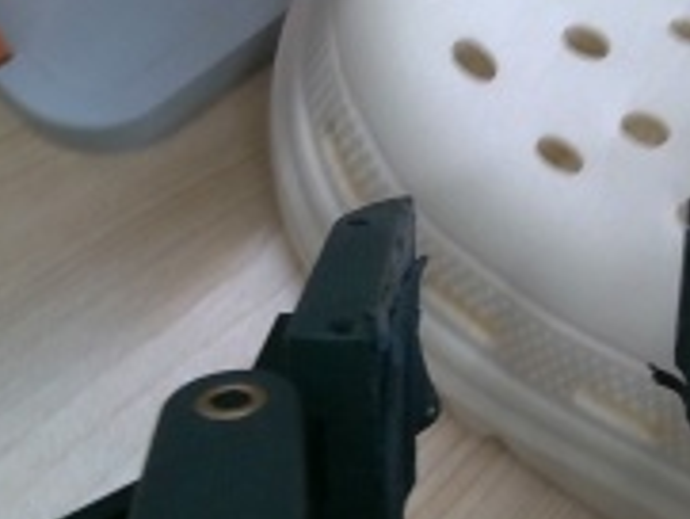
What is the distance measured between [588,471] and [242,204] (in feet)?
0.335

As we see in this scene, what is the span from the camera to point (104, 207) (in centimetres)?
20.3

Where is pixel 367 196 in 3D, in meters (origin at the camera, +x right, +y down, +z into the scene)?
(0.005, -0.012, 0.165)

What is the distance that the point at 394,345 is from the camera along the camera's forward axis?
86mm

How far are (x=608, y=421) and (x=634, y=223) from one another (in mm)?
40

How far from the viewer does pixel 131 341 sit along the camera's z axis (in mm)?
192

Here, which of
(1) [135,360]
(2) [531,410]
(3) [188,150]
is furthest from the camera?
(3) [188,150]

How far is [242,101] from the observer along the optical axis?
218 millimetres

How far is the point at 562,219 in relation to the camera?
0.144 meters

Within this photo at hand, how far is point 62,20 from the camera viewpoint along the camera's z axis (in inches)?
8.34

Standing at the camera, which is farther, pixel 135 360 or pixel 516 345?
pixel 135 360

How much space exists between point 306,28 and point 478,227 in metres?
0.062

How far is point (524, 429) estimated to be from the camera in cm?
17.0

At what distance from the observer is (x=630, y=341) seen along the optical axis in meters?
0.142

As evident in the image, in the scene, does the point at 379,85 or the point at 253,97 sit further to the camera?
the point at 253,97

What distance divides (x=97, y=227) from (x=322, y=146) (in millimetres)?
62

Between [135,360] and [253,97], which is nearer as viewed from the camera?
[135,360]

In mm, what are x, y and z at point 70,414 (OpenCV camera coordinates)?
(-57, 33, 185)

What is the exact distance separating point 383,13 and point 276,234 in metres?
0.067

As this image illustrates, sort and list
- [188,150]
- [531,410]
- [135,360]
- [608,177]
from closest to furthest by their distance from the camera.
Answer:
[608,177], [531,410], [135,360], [188,150]

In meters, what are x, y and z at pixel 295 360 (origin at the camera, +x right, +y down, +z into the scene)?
(-0.004, 0.009, 0.078)

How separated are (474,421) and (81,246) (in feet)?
0.320

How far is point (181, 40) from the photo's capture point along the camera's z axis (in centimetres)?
21.2
